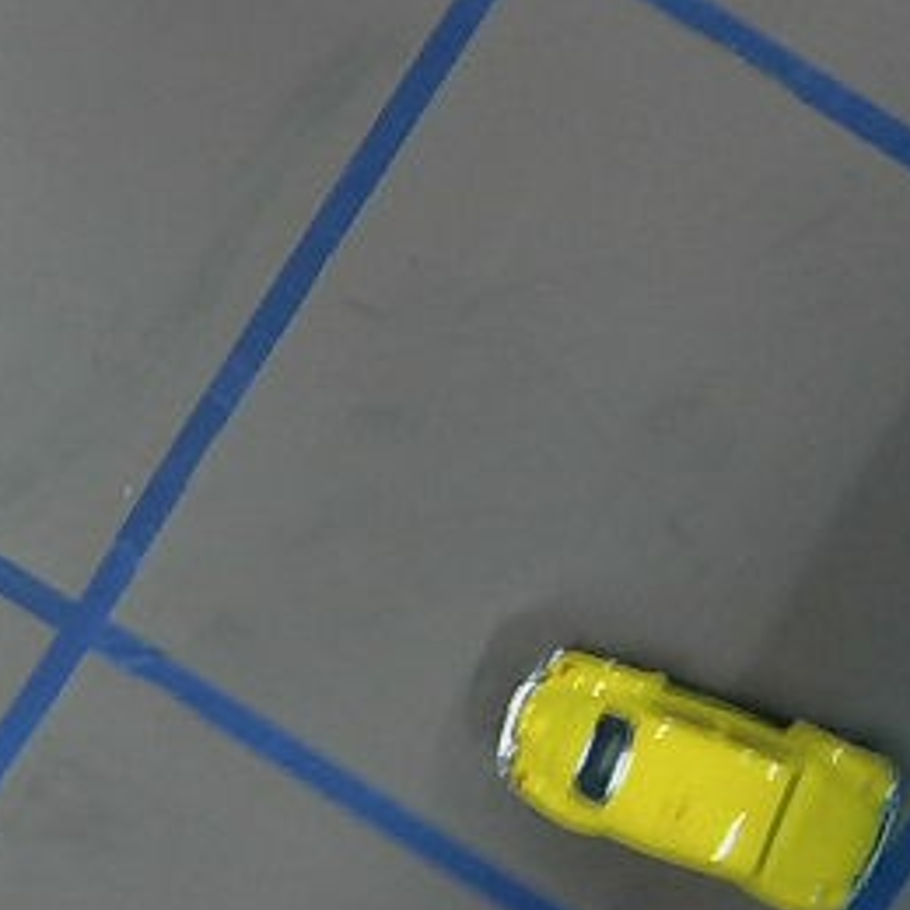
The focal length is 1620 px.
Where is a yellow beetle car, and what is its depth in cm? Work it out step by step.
Location: (645, 764)
Edges: (508, 706), (881, 850)
Span in pixels = √((881 - 508)² + (850 - 706)²) = 400 px
True span ≈ 11.0 cm
Depth = focal length × true span / span in pixels = 1620 × 11.0 / 400 = 44.5 cm
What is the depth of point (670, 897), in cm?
47.7
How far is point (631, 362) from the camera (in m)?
0.46
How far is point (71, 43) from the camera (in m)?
0.46
